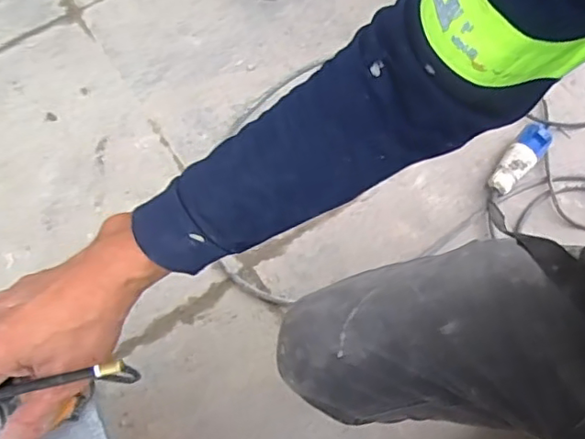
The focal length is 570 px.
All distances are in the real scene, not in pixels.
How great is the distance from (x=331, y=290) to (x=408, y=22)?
12.14 inches

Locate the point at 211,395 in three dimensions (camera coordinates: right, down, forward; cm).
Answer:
(-10.5, 23.9, 81.1)

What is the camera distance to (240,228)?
0.397 m

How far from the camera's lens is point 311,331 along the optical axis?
0.557m

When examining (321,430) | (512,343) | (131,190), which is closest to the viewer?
(512,343)

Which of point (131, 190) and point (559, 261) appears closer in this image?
point (559, 261)

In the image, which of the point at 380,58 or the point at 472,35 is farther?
the point at 380,58

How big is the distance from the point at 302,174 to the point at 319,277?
1.584 feet

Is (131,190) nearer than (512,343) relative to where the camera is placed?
No

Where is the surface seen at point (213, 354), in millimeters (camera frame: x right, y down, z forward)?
(-105, 188, 831)

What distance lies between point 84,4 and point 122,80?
0.196 metres

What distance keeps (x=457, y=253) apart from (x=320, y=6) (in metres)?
0.688

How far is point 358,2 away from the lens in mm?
1070

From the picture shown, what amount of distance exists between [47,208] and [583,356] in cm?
81.8

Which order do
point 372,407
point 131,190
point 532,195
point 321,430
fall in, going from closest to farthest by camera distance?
point 372,407, point 321,430, point 532,195, point 131,190

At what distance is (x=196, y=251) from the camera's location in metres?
0.406

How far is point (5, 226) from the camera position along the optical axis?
0.956 metres

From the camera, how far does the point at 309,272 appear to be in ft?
2.772

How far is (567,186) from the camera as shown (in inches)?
33.59

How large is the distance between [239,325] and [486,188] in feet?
1.386

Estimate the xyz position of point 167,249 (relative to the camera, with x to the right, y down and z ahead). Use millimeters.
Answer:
(-80, 20, 398)

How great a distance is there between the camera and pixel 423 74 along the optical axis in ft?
1.120

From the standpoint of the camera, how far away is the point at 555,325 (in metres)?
0.449
